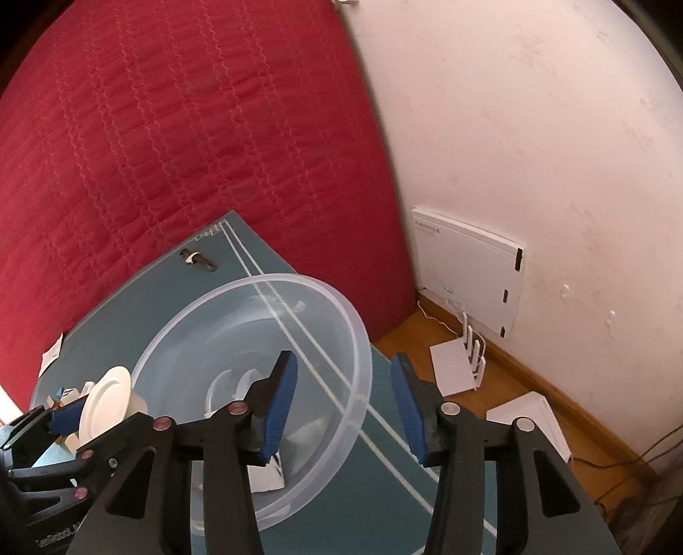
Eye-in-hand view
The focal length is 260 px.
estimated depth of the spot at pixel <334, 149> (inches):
25.9
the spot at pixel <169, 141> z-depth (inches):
17.3
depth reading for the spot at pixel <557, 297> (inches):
19.5
